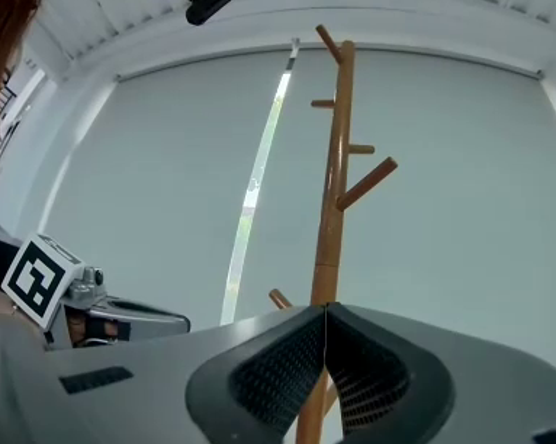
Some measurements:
Which of the coat rack and the point at (369, 293) is at the greater distance from the camera? (Use 'missing' if it's out of view.)
The point at (369, 293).
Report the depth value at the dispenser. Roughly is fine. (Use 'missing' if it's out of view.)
missing
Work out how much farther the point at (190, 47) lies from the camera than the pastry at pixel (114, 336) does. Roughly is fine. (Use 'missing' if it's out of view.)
missing
depth from camera for the point at (154, 39)
Roughly is fine.
135 cm.
checking depth order, the point at (199, 51) or the point at (460, 26) nearer the camera?
The point at (460, 26).
